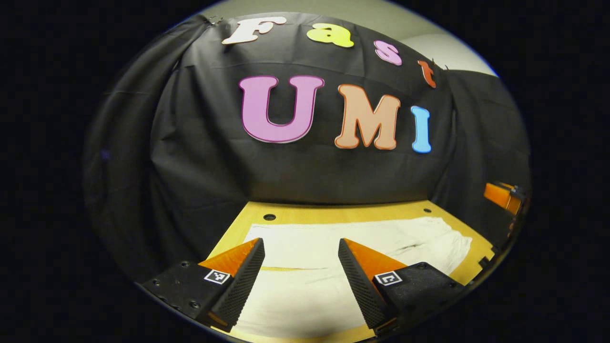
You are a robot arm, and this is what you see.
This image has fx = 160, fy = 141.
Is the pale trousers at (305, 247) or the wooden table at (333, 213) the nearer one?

the pale trousers

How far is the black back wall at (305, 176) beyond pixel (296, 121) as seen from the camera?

0.085 m

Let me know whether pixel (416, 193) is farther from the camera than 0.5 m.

yes

